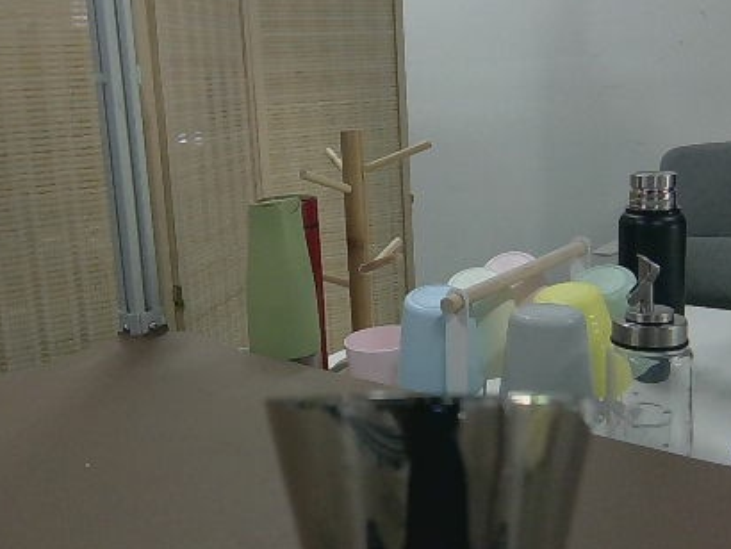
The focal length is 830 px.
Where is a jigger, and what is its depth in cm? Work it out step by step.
Pixel: (432, 501)
Edges: (298, 534), (567, 531)
Size in pixels = √((567 - 298)² + (534 - 531)²) = 269 px
True size ≈ 5.7 cm
Distance = focal length × true size / size in pixels = 830 × 5.7 / 269 = 17.6 cm
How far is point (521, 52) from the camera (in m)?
2.57
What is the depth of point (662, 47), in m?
2.31
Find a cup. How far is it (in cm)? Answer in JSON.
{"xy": [373, 348], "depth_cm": 78.5}
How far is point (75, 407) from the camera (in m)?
0.65
